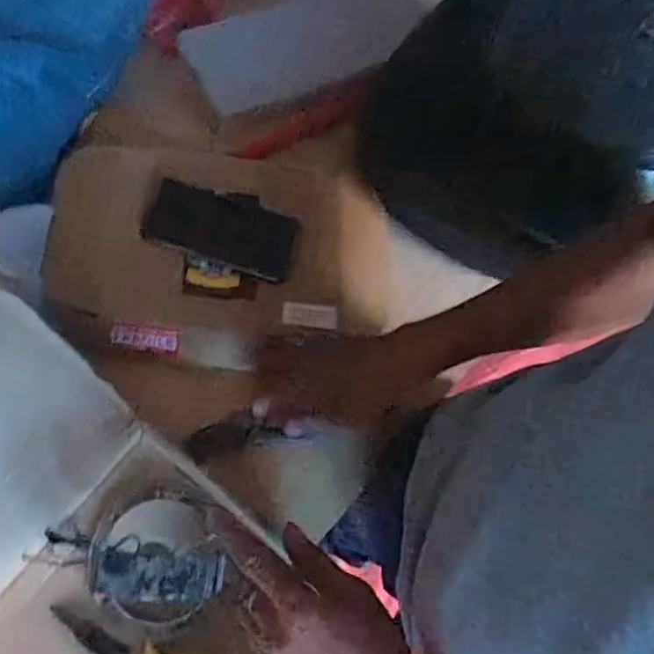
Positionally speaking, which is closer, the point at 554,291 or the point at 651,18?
the point at 554,291

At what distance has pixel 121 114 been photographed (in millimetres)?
708

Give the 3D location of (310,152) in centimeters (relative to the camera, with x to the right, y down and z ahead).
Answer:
(-2.9, -23.8, 79.7)

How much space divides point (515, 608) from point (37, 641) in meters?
0.47

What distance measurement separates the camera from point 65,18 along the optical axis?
1.996ft

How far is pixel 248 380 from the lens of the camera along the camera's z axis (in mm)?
681

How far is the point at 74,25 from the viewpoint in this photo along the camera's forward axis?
0.61 meters

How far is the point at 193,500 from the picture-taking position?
24.78 inches

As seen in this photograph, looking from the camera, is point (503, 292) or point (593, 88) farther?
point (593, 88)

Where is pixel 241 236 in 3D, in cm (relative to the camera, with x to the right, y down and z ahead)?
(-9.8, -10.2, 64.4)

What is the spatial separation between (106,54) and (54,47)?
6.3cm

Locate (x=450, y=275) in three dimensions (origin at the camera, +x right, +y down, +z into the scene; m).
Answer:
(0.142, -0.070, 0.781)

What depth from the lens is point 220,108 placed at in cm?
76.2

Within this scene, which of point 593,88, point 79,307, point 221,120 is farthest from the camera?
point 221,120

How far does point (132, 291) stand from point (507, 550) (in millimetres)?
412

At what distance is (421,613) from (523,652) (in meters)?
0.10

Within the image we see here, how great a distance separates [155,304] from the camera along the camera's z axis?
0.61 metres

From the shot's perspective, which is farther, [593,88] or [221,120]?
[221,120]

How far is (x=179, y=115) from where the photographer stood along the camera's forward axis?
0.75 m

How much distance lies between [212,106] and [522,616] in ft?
2.14

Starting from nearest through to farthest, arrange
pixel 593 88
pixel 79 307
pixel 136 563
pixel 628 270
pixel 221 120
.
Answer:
1. pixel 136 563
2. pixel 628 270
3. pixel 79 307
4. pixel 593 88
5. pixel 221 120

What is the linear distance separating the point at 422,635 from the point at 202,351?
336mm

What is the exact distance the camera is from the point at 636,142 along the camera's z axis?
2.338 feet
